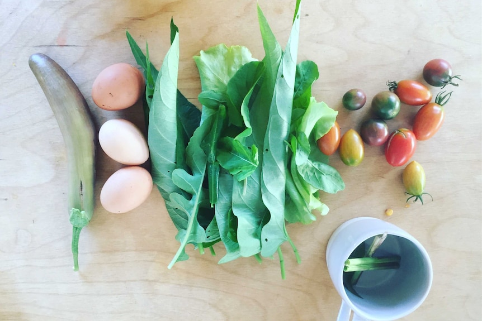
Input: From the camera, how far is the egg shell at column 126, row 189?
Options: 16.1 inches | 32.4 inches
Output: 16.1 inches
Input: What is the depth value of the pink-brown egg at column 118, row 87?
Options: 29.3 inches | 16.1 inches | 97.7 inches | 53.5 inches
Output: 16.1 inches
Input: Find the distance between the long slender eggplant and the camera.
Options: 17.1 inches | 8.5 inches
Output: 17.1 inches
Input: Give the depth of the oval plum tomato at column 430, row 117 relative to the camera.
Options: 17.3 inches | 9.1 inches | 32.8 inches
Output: 17.3 inches
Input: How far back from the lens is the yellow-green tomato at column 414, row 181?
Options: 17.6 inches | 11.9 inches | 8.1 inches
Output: 17.6 inches
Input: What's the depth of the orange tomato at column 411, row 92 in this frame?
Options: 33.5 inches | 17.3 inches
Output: 17.3 inches
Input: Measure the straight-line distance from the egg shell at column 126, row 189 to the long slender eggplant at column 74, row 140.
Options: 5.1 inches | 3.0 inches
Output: 3.0 inches
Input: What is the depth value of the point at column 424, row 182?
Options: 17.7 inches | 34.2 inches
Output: 17.7 inches
